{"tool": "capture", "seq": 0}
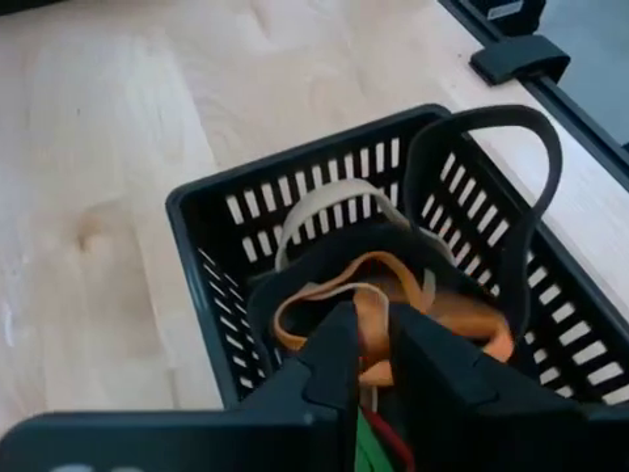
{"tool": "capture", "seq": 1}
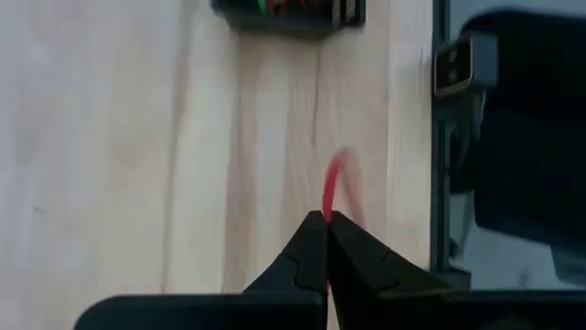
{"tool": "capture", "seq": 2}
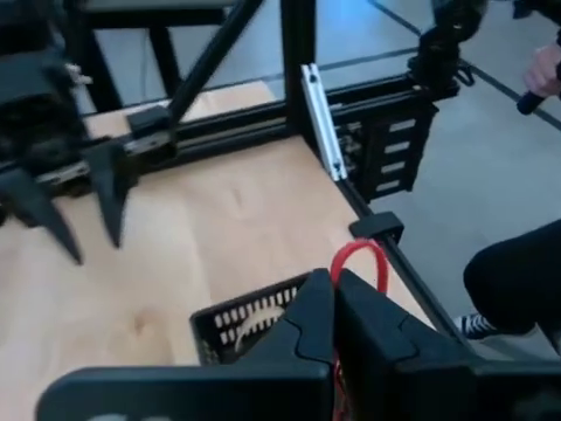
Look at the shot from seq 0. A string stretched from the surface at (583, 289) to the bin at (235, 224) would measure 0.120 m.
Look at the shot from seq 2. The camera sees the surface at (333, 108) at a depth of 0.568 m.
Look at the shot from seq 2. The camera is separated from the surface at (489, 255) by 0.710 m.
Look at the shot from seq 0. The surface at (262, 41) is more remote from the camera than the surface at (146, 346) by 0.106 m.
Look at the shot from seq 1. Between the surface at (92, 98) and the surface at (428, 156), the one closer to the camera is the surface at (92, 98).
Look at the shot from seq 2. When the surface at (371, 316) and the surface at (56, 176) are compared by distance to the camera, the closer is the surface at (371, 316).
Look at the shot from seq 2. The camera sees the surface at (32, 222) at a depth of 0.292 m.
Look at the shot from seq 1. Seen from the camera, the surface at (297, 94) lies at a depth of 0.279 m.
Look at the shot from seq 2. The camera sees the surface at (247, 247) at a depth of 0.418 m.
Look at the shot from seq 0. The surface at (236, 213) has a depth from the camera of 0.178 m.
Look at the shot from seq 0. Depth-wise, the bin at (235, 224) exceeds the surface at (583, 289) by 0.042 m.
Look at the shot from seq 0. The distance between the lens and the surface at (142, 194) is 0.221 m.
